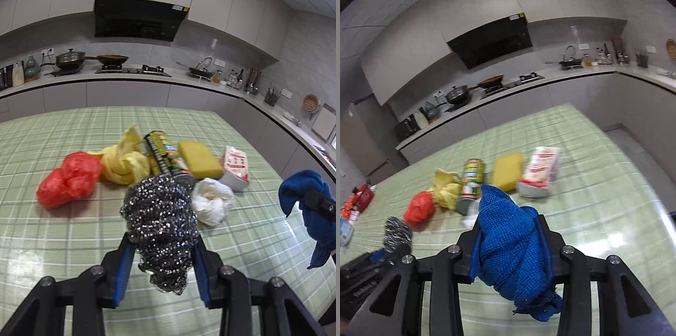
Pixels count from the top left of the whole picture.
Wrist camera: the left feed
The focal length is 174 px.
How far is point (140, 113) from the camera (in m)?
0.473
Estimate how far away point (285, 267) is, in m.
0.202
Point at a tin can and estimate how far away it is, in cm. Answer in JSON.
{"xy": [163, 156], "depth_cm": 25.6}
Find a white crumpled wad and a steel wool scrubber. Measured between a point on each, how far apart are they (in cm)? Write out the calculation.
White crumpled wad: at (212, 204), depth ≈ 22.7 cm
Steel wool scrubber: at (162, 221), depth ≈ 9.6 cm
Offset in the image plane ≈ 6.8 cm
Depth offset = 22.7 - 9.6 = 13.1 cm
Distance = sqrt(offset in the image plane^2 + depth offset^2) = sqrt(6.8^2 + 13.1^2) = 14.8 cm
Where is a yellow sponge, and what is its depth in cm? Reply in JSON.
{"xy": [199, 160], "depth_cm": 30.7}
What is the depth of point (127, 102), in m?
1.446
